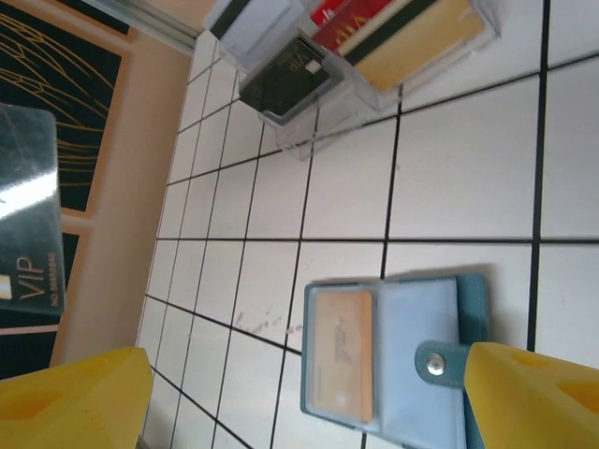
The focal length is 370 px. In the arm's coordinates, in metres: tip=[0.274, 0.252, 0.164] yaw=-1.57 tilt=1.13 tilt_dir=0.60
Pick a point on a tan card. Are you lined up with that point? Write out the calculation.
Tan card: at (342, 362)
Going straight down, the gripper lands at: (543, 365)
Offset right in the image ≈ -0.126 m
Offset up in the image ≈ 0.005 m
Image right, in the arm's axes = (cos(yaw), sin(yaw)) = (cos(-1.57), sin(-1.57)) = (0.001, -1.000)
Image up, in the arm's axes = (-sin(yaw), cos(yaw)) = (1.000, 0.001)
Move = offset right × image right + offset up × image up = -0.126 × (0.001, -1.000) + 0.005 × (1.000, 0.001) = (0.005, 0.126) m
New position = tip + move = (0.274, 0.252) + (0.005, 0.126) = (0.279, 0.378) m
Length of the move = √(0.005² + 0.126²) = 0.126 m
Lined up (within 0.02 m)? 0.126 ≥ 0.02, so no
